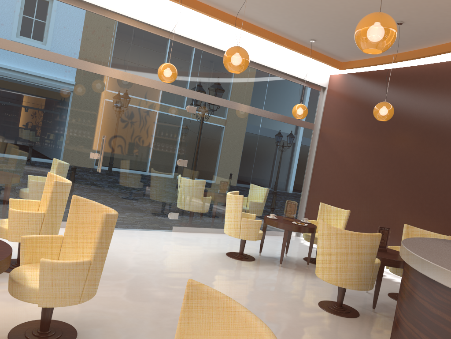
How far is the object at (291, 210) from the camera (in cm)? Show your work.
Edge pixels: (292, 200), (288, 217)
Actual span: about 29.0 cm
Span in the image = sqrt((292 - 288)^2 + (217 - 200)^2) = 17 px
Focal length: about 390 px
Depth = focal length * actual span / span in the image = 390 * 29.0 / 17 = 665.3 cm
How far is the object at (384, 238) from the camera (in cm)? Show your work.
Edge pixels: (383, 227), (379, 250)
Actual span: about 30.5 cm
Span in the image = sqrt((383 - 379)^2 + (250 - 227)^2) = 23 px
Depth = focal length * actual span / span in the image = 390 * 30.5 / 23 = 517.2 cm
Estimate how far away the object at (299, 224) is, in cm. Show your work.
Edge pixels: (291, 222), (307, 225)
Actual span: about 26.0 cm
Span in the image = sqrt((307 - 291)^2 + (225 - 222)^2) = 16 px
Depth = focal length * actual span / span in the image = 390 * 26.0 / 16 = 633.8 cm
